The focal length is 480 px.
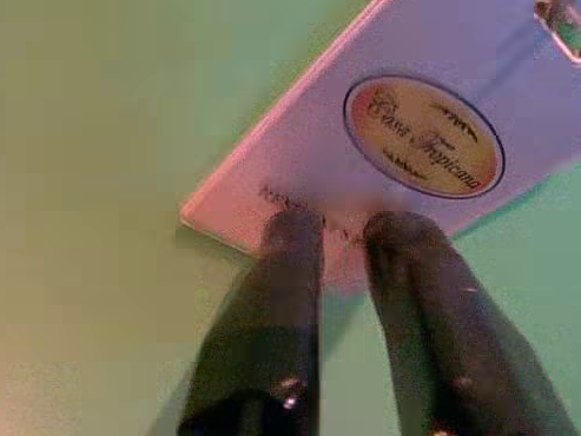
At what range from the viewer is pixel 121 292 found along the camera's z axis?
0.366ft

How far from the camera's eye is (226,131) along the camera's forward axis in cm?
10.9

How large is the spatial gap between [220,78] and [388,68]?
37mm

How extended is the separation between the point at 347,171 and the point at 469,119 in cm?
2.7

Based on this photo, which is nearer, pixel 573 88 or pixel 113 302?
pixel 573 88

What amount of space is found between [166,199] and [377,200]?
0.048 meters

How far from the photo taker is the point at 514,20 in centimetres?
7.8

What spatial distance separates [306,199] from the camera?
0.105 metres

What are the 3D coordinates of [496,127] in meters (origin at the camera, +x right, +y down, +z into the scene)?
(0.041, -0.018, 0.092)

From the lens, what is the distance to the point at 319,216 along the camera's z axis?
0.104 m

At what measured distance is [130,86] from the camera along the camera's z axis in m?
0.101

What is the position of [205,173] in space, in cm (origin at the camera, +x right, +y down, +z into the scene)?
(-1.9, -1.0, 10.9)

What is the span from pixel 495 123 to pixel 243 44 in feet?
0.177

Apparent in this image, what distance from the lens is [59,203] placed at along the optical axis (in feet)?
0.344

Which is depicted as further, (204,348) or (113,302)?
(113,302)

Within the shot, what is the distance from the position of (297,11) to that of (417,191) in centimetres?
4.6

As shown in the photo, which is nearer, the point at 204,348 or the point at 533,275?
the point at 204,348

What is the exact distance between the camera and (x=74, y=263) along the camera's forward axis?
10.9 centimetres

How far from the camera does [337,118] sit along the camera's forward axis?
0.093 meters

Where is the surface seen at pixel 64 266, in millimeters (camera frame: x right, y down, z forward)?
(-51, 11, 110)

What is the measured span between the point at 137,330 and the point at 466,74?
90 millimetres
